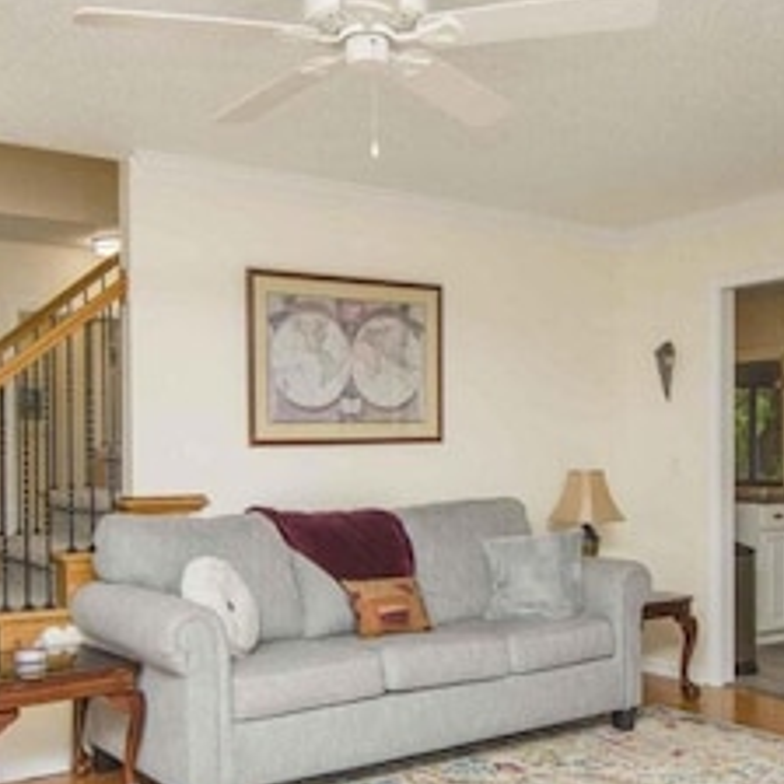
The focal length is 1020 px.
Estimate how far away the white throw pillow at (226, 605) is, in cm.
361.5
